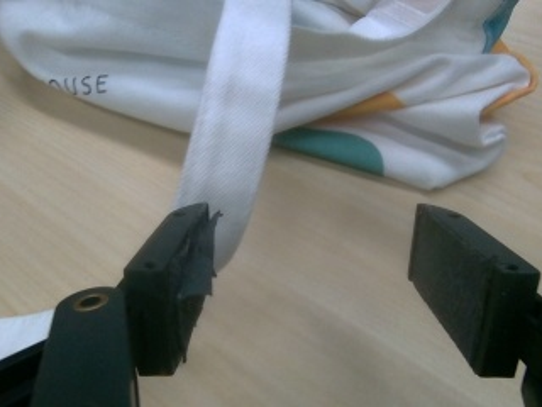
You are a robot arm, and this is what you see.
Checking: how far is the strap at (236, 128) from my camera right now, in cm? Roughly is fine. 10
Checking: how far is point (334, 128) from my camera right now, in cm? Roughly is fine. 19
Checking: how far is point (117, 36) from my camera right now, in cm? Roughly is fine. 18
